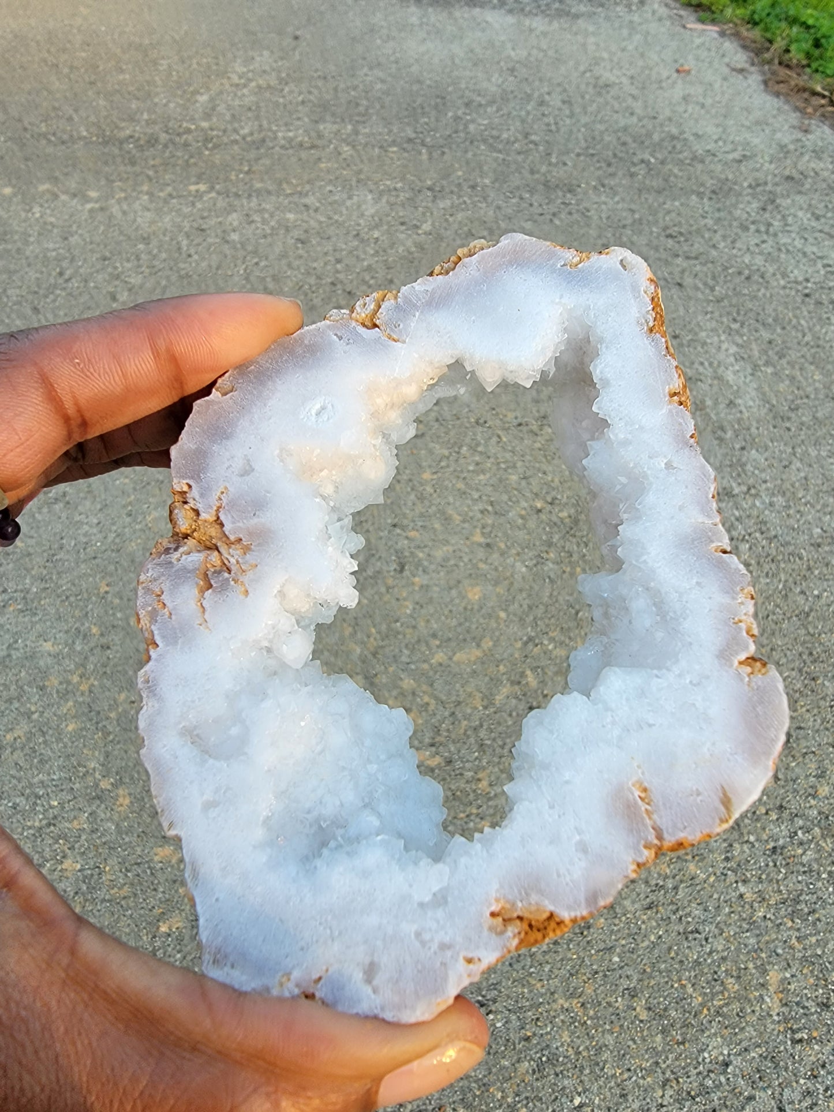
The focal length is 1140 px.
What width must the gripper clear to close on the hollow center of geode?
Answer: about 3.2 cm
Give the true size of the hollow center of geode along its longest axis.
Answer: about 6.2 cm
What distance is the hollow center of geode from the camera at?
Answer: about 15.9 cm
